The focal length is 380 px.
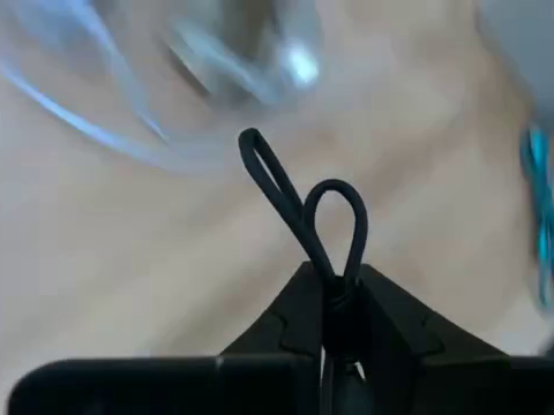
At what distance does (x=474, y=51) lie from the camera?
29.2 centimetres

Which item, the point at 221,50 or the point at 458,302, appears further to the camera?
the point at 458,302

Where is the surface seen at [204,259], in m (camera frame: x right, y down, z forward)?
(-0.043, 0.031, 0.226)

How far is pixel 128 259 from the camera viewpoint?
21.8cm

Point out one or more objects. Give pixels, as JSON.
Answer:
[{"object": "black USB cable", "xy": [359, 228]}]

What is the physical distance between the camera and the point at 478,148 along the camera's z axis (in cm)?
28.1

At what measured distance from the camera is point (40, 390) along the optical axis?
38mm

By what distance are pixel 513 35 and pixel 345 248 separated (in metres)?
0.23

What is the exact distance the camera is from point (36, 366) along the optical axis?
0.659ft

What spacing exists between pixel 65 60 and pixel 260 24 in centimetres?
11.6

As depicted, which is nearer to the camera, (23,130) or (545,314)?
(23,130)

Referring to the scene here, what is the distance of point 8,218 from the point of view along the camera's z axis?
0.682 feet

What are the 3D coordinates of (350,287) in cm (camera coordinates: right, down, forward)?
(1.9, 2.0, 9.3)

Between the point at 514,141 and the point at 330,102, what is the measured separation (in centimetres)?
15.9

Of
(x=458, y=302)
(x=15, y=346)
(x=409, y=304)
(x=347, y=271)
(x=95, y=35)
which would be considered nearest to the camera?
(x=409, y=304)

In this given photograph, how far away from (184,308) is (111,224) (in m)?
0.06

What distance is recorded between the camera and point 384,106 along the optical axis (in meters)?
0.27

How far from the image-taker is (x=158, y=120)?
231 mm
